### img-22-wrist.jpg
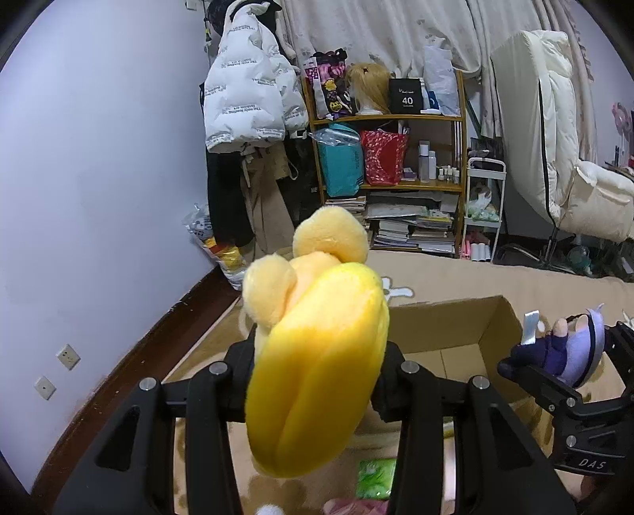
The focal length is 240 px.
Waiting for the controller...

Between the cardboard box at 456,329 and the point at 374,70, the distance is 108 centimetres.
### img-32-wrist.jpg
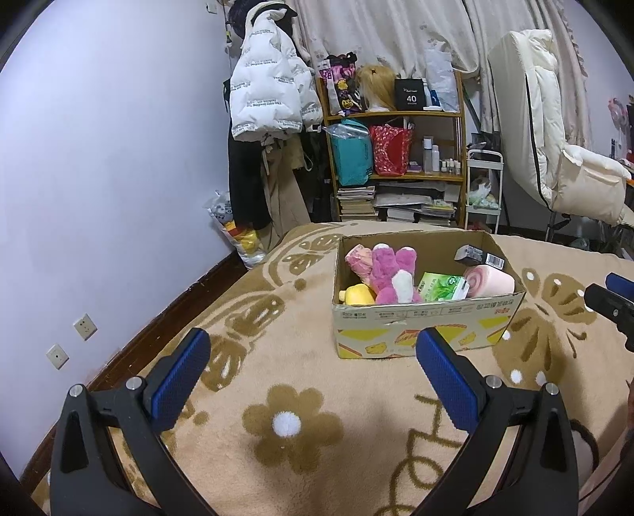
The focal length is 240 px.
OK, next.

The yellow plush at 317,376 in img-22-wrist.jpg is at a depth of 6 centimetres.
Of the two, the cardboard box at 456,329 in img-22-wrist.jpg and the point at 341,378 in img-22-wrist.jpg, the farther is the cardboard box at 456,329 in img-22-wrist.jpg.
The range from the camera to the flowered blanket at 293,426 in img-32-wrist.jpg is 24 centimetres.
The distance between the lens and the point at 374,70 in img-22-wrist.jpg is 82 centimetres.
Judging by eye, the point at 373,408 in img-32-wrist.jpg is 25 centimetres from the camera.
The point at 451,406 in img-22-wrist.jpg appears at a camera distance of 6 centimetres.
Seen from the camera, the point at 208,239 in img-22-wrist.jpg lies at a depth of 111 centimetres.
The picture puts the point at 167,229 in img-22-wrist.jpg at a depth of 102 centimetres.
